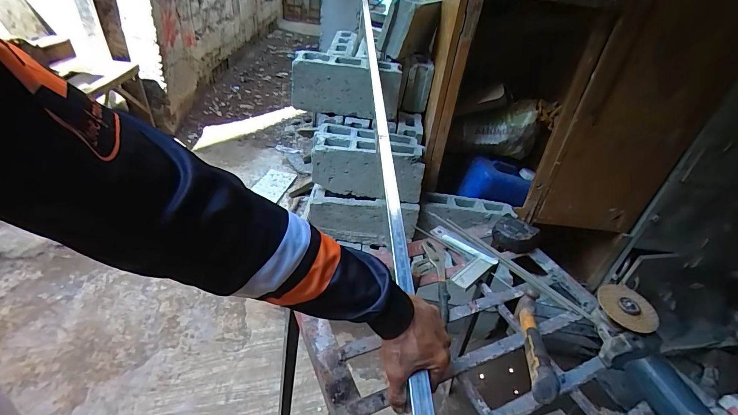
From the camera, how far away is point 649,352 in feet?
1.634

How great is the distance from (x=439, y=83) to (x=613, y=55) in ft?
1.826

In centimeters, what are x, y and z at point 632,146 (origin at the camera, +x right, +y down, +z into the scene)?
(97.5, -22.5, 130.1)

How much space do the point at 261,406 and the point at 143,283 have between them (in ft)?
2.607

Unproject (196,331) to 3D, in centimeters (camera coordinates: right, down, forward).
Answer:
(-70.2, 50.5, 142.6)

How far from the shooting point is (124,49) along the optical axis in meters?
2.033

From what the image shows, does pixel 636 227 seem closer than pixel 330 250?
No

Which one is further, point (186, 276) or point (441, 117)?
point (441, 117)

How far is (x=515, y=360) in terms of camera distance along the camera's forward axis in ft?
3.283

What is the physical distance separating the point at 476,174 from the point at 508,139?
0.178 meters

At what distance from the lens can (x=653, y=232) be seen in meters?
1.468

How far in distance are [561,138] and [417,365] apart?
46.40 inches

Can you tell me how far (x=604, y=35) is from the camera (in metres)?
1.124

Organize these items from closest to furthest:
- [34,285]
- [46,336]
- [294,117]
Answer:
[46,336] → [34,285] → [294,117]

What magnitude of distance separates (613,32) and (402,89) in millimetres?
689

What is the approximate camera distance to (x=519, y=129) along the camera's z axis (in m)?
1.343

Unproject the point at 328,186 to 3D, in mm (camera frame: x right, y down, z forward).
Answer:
(-146, -75, 1278)

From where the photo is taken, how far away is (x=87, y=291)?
149.6cm

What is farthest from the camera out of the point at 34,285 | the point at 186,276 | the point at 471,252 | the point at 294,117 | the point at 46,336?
the point at 294,117

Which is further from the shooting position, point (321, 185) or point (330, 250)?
point (321, 185)

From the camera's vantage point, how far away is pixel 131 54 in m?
2.040

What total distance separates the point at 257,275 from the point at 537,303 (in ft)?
1.690

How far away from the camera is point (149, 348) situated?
134.8 centimetres
